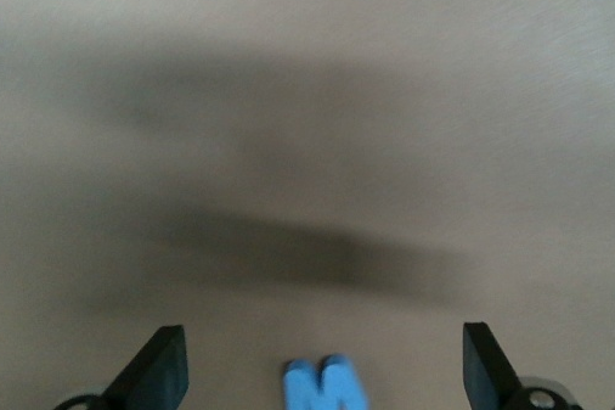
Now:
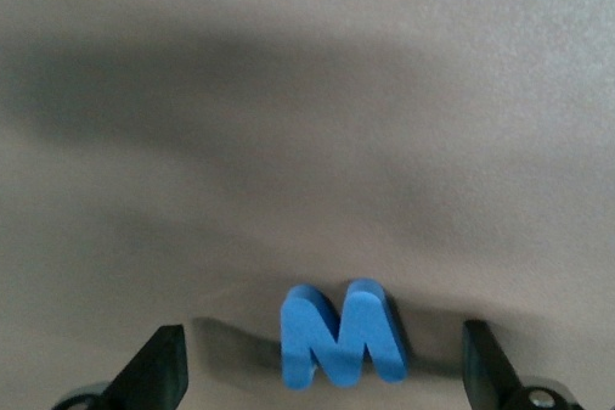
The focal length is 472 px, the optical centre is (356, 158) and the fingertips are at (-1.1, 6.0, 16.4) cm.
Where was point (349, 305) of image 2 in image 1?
[329, 372]
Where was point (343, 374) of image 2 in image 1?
out of view
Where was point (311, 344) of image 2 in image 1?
[305, 399]
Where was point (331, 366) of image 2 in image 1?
out of view
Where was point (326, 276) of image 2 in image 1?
[313, 353]
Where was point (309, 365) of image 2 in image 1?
out of view
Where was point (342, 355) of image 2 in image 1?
[326, 404]
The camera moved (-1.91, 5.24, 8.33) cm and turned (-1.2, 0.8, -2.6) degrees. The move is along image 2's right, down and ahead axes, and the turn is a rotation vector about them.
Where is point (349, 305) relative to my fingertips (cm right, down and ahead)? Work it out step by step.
Match in image 1: (329, 372)
Lens distortion: small
Without the rotation = (329, 372) rotated by (1.2, -0.8, 2.6) degrees = (313, 359)
Disparity in y = 359 - 305 = 54 px
Pixels from centre = 359 - 158 = 201 px
Depth = (focal length · move down - pixels from centre · move ahead) / disparity = (472 · 5.24 - 201 · 8.33) / 54 = (2473.28 - 1674.33) / 54 = 798.95 / 54 = 14.8 cm
Right of the camera = (x - centre x) · depth / focal length = (349 - 356) · 14.8 / 472 = -0.2 cm
Down from the camera = (y - centre y) · depth / focal length = (305 - 158) · 14.8 / 472 = 4.6 cm
Offset = (right, down, depth) - fingertips = (-0.2, 4.6, 14.8) - (-1.1, 6.0, 16.4) = (0.9, -1.4, -1.6) cm
Between the fingers? maybe
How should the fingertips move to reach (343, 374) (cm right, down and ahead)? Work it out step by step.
Match in image 1: out of view, so can't triangulate
Depth ≈ 14.5 cm
Right of the camera = (x - centre x) · depth / focal length = (343 - 356) · 14.5 / 472 = -0.4 cm
Down from the camera = (y - centre y) · depth / focal length = (374 - 158) · 14.5 / 472 = 6.6 cm
Offset = (right, down, depth) - fingertips = (-0.4, 6.6, 14.5) - (-1.1, 6.0, 16.4) = (0.7, 0.6, -1.9) cm
Between the fingers? yes
